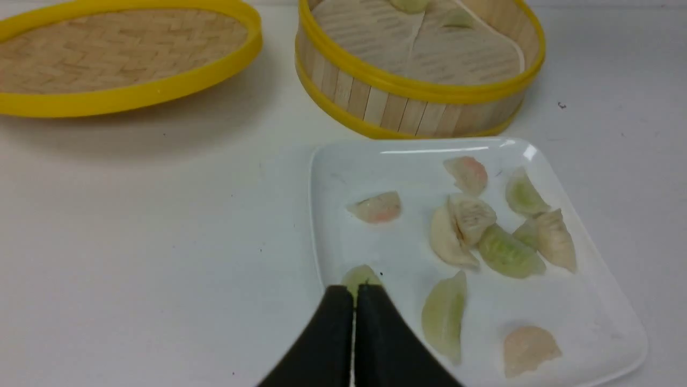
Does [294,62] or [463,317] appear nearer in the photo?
[463,317]

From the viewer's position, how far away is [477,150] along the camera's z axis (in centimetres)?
48.2

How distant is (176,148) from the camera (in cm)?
43.6

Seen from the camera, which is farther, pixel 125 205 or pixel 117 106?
pixel 125 205

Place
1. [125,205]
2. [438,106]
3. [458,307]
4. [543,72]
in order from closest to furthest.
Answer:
[458,307] → [125,205] → [438,106] → [543,72]

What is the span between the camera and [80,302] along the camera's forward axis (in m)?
0.332

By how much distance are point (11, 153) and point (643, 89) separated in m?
0.710

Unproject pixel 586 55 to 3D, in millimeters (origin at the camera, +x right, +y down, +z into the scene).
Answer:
(328, -196, 665)

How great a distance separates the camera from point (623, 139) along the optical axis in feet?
1.823

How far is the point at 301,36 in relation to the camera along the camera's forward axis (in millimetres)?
503

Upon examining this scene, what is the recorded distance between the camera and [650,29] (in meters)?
0.749

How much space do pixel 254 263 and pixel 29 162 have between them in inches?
8.12

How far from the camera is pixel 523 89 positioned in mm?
480

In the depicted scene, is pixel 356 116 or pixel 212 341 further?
pixel 356 116

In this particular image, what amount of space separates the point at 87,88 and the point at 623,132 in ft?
1.847

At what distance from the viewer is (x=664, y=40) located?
0.736 meters

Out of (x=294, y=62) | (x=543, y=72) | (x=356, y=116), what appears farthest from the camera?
(x=543, y=72)

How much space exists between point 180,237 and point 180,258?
0.019m

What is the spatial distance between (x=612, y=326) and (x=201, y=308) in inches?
12.45

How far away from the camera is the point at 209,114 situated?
1.544ft

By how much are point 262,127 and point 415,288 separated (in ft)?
0.710

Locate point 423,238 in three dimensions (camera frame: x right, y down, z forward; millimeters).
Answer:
(66, 33, 411)

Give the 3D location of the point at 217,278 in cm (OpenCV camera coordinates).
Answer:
(-9.5, 5.9, 35.9)
